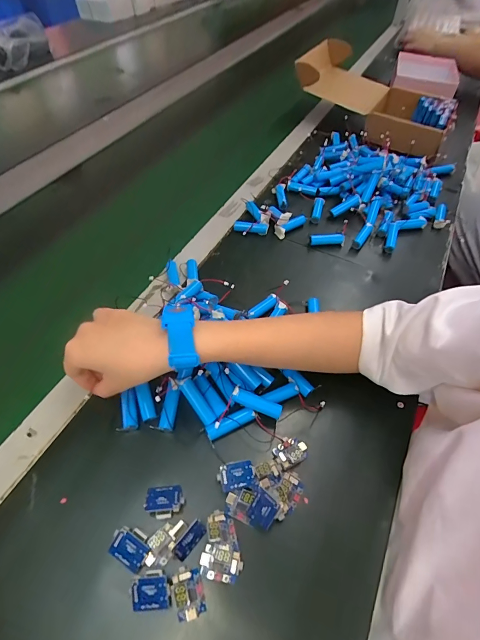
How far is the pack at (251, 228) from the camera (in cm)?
53.2
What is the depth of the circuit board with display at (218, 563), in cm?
27.7
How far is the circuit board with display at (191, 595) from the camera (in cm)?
26.7
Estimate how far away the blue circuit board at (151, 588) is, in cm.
26.5
